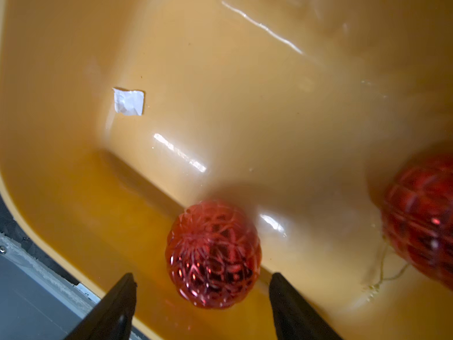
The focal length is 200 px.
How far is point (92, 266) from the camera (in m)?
0.114
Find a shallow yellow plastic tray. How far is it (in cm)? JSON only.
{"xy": [298, 96], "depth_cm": 10.9}
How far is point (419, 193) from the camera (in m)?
0.078
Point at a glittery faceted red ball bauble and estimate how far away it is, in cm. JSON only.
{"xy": [213, 250], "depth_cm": 9.9}
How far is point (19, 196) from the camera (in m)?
0.108
